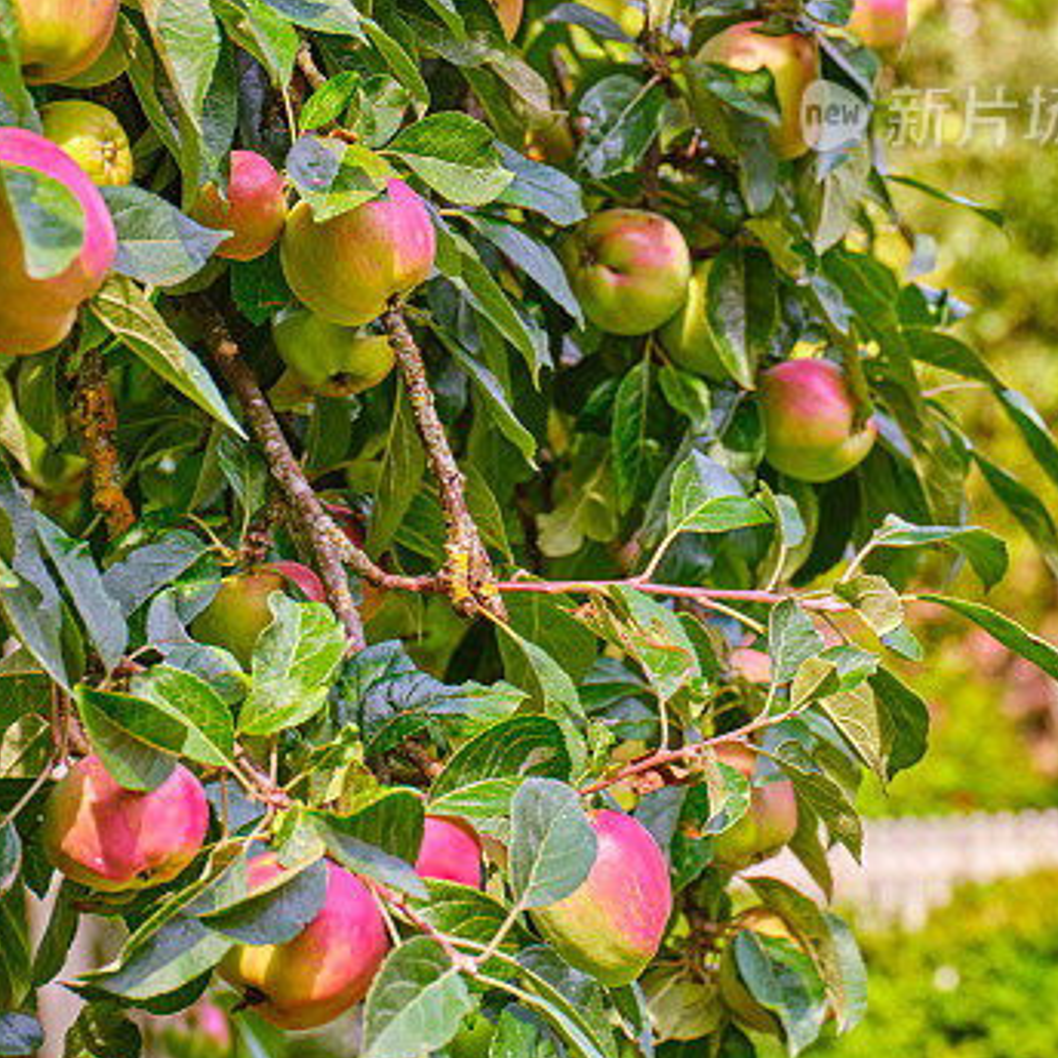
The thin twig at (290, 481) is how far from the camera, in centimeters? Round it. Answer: Close to 120 cm.
